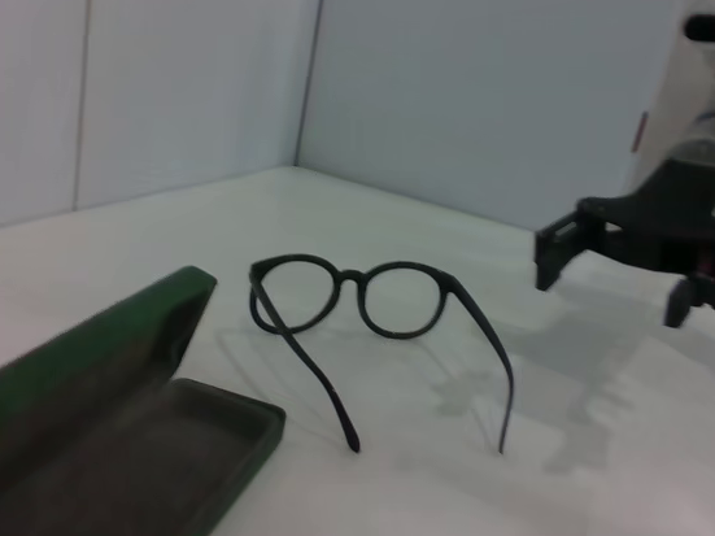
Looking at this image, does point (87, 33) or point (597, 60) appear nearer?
point (87, 33)

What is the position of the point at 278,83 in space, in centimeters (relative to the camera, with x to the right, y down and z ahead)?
(-9.3, -21.6, 92.3)

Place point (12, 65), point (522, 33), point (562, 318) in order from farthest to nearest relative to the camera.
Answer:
1. point (522, 33)
2. point (562, 318)
3. point (12, 65)

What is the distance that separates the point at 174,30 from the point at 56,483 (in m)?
0.493

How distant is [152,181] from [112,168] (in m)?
0.063

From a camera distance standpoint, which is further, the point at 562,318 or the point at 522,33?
the point at 522,33

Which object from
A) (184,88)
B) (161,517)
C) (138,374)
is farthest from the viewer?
(184,88)

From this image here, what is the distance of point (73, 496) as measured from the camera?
32.7cm

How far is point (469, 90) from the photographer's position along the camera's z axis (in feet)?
2.986

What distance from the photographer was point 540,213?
90.8 cm

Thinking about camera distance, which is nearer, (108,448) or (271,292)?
(108,448)

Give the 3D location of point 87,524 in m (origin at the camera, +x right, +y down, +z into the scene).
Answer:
(-0.107, 0.102, 0.313)

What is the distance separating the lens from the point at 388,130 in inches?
37.79

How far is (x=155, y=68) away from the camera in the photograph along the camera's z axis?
27.83 inches

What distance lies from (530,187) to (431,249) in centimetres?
19.8

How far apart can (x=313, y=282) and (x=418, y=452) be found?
9.27 inches

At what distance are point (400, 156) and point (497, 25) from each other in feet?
0.604

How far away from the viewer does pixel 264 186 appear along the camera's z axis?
0.885 m

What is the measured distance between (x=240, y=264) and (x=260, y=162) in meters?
0.336

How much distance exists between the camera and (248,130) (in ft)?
2.929

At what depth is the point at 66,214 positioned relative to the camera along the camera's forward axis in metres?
0.664

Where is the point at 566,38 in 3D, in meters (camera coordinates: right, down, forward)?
(0.222, -0.245, 0.856)

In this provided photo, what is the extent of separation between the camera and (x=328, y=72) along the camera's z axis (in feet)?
3.208
